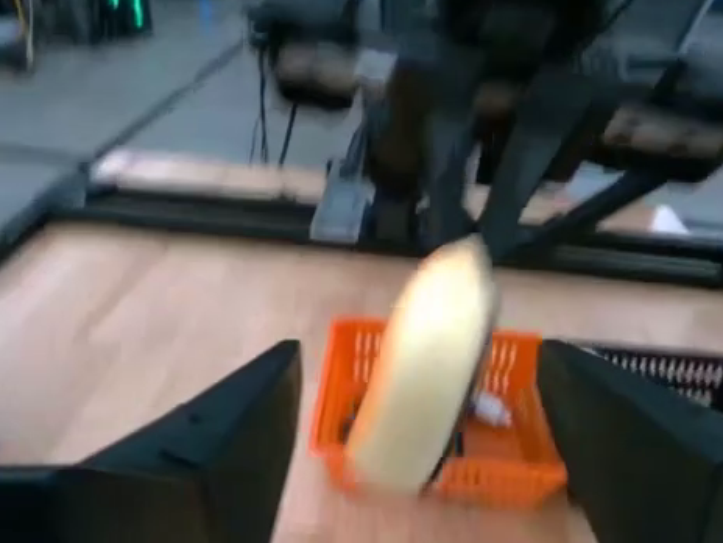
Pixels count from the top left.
[INFO] the pale bun estimated length: 7.9cm
[INFO] measured distance the orange basket at (508, 472) to the pale bun at (441, 319): 17.7cm
[INFO] measured depth of the pale bun: 13.7cm
[INFO] the pale bun real width: 2.6cm
